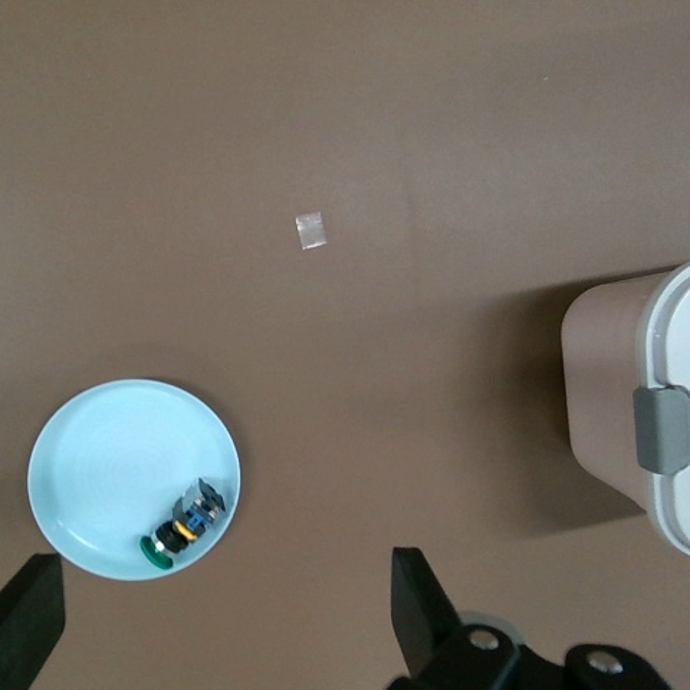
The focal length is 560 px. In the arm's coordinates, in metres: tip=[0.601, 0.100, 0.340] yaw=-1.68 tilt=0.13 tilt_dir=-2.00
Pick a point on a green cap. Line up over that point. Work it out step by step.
Green cap: pixel (148, 546)
Spot straight below the gripper: (207, 371)
Error right in the image ≈ -0.058 m
Error up in the image ≈ -0.150 m
Image right, in the arm's axes = (cos(yaw), sin(yaw)) = (cos(-1.68), sin(-1.68)) = (-0.109, -0.994)
Image up, in the arm's axes = (-sin(yaw), cos(yaw)) = (0.994, -0.109)
Move = error right * image right + error up * image up = -0.058 * (-0.109, -0.994) + (-0.150) * (0.994, -0.109) = (-0.143, 0.074) m
Target = tip + move = (0.601, 0.100) + (-0.143, 0.074) = (0.458, 0.174) m
Distance to move = sqrt((-0.143)^2 + 0.074^2) = 0.161 m
Lined up before moving (within 0.02 m)? 0.161 >= 0.02, so no
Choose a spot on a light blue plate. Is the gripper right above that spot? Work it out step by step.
Light blue plate: pixel (125, 446)
Spot straight below the gripper: (207, 371)
Error right in the image ≈ -0.076 m
Error up in the image ≈ -0.065 m
Image right, in the arm's axes = (cos(yaw), sin(yaw)) = (cos(-1.68), sin(-1.68)) = (-0.109, -0.994)
Image up, in the arm's axes = (-sin(yaw), cos(yaw)) = (0.994, -0.109)
Move = error right * image right + error up * image up = -0.076 * (-0.109, -0.994) + (-0.065) * (0.994, -0.109) = (-0.056, 0.083) m
Target = tip + move = (0.601, 0.100) + (-0.056, 0.083) = (0.545, 0.183) m
Distance to move = sqrt((-0.056)^2 + 0.083^2) = 0.100 m
Lined up (within 0.02 m)? 0.100 >= 0.02, so no
